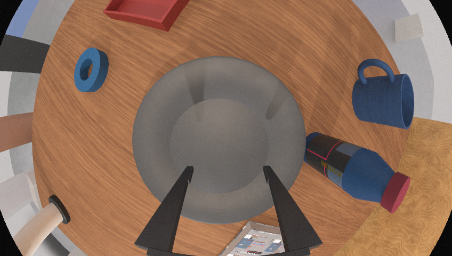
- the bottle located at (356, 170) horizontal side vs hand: Right.
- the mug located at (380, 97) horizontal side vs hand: Right.
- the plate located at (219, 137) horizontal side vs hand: Left.
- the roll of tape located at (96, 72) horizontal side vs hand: Left.
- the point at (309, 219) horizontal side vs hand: Right.
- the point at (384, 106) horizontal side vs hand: Right.
